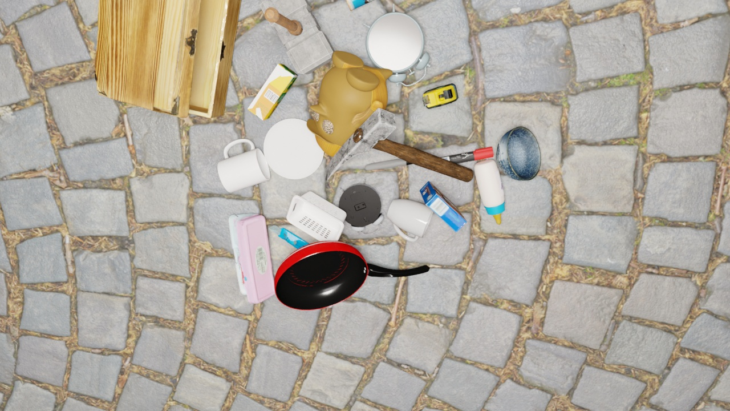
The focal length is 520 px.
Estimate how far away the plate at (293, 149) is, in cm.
116.4
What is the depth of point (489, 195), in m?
1.121
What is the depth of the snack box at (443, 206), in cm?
110.7
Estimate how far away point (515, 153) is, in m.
1.083
